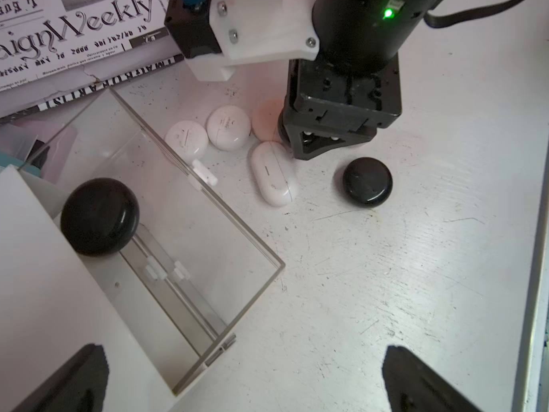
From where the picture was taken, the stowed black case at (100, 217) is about 17.0 cm away.
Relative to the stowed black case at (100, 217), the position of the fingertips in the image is lower.
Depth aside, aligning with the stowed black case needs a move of 9.9 cm left and 0.7 cm up.
